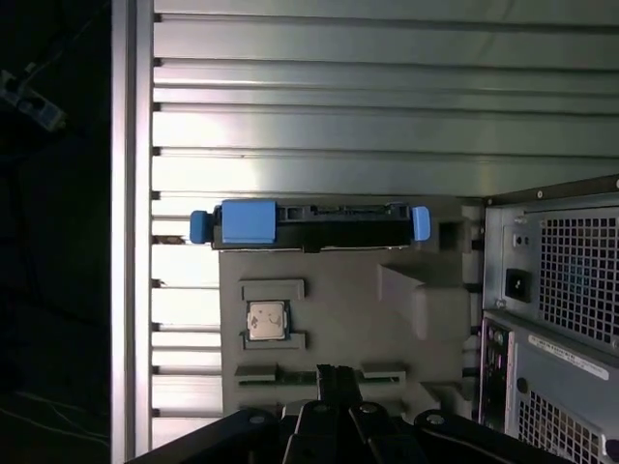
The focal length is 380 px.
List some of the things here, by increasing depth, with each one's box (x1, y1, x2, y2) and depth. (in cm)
- gray metal computer case: [479, 177, 619, 463], 24.9 cm
- silver CPU processor: [247, 302, 287, 340], 33.2 cm
- white power strip: [0, 71, 67, 132], 112.3 cm

